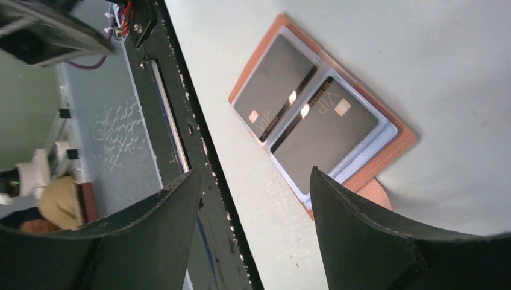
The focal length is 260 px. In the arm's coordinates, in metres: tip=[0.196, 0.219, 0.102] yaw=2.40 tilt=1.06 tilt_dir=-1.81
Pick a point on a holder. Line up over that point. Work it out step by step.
Holder: pixel (343, 133)
Going straight down, the gripper lands at: (319, 164)
Gap right in the image ≈ 0.020 m
Gap up in the image ≈ 0.025 m
Image right, in the arm's axes = (cos(yaw), sin(yaw)) = (cos(2.40), sin(2.40)) = (-0.737, 0.675)
Image up, in the arm's axes = (-sin(yaw), cos(yaw)) = (-0.675, -0.737)
Move = gap right * image right + gap up * image up = 0.020 * (-0.737, 0.675) + 0.025 * (-0.675, -0.737) = (-0.032, -0.005) m
Goal = tip + move = (0.196, 0.219) + (-0.032, -0.005) = (0.164, 0.214) m
Length of the move = sqrt((-0.032)^2 + (-0.005)^2) = 0.032 m
Lined up before moving (within 0.02 m)? 0.032 >= 0.02, so no
